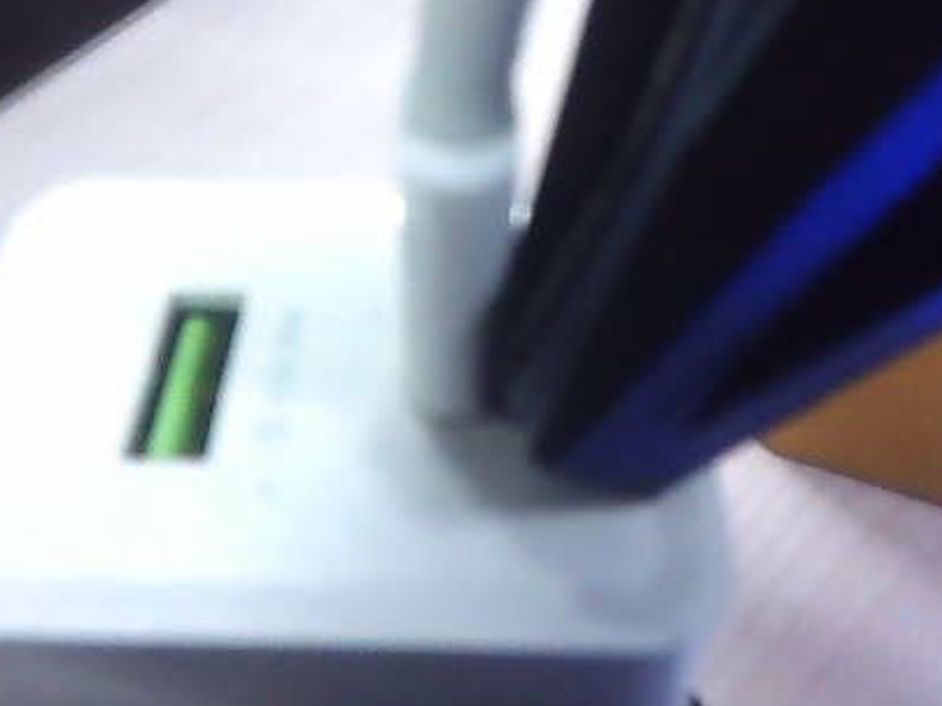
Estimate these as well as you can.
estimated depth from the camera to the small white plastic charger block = 66mm.
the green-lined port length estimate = 12mm.
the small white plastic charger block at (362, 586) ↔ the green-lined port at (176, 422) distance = 17mm.
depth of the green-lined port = 72mm.
